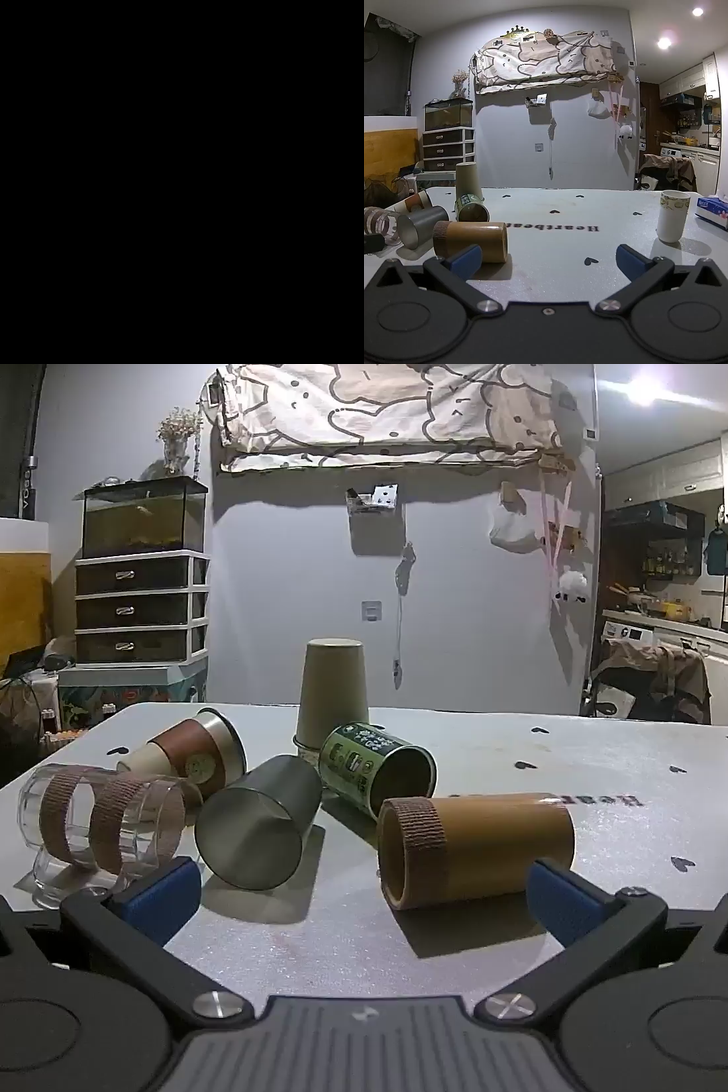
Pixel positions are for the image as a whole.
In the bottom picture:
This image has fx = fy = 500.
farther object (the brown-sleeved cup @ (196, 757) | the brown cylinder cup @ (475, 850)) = brown-sleeved cup
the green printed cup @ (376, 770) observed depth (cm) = 39
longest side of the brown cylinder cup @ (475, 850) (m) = 0.13
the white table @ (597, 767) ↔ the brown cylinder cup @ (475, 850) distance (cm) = 36
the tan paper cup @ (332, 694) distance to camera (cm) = 47
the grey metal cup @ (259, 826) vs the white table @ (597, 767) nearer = grey metal cup
